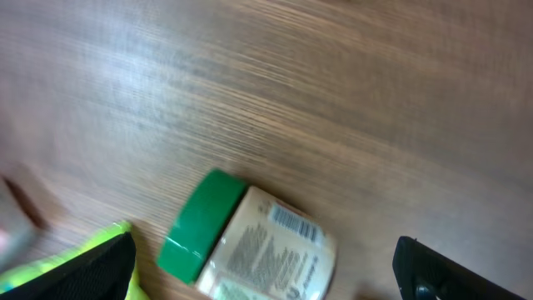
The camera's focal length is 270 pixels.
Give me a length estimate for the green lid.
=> 5.9 cm
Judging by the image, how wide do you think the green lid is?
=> 2.2 cm
